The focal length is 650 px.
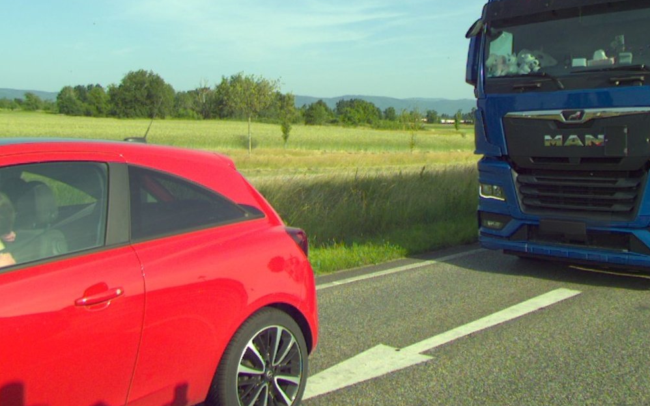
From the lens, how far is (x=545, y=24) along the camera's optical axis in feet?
29.9

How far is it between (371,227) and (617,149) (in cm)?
556

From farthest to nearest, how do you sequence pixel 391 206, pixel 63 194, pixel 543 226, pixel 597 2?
1. pixel 391 206
2. pixel 543 226
3. pixel 597 2
4. pixel 63 194

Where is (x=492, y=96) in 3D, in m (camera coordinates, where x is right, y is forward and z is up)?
(1.95, 7.89, 1.23)

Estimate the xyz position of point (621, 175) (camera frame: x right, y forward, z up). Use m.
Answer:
(2.99, 7.06, 0.30)

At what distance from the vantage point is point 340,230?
1101 centimetres

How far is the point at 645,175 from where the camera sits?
22.9 feet

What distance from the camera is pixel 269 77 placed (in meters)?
31.5

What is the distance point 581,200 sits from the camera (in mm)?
7391

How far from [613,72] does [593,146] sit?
761 mm

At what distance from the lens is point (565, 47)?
28.6 feet

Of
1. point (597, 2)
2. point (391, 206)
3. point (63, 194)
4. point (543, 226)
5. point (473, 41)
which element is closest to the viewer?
point (63, 194)

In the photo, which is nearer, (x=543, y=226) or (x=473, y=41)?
(x=543, y=226)

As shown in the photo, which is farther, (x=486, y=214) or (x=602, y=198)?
(x=486, y=214)

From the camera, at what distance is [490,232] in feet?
26.6

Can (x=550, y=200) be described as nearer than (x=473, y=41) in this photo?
Yes

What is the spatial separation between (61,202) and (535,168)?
6185 mm

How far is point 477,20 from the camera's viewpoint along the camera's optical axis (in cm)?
780

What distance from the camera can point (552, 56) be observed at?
340 inches

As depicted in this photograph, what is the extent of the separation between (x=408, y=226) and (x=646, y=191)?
5.26 m

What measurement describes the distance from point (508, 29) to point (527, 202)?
200 centimetres

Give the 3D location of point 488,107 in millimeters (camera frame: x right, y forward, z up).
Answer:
(1913, 7937, 1119)

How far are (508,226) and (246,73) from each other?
25.0 meters
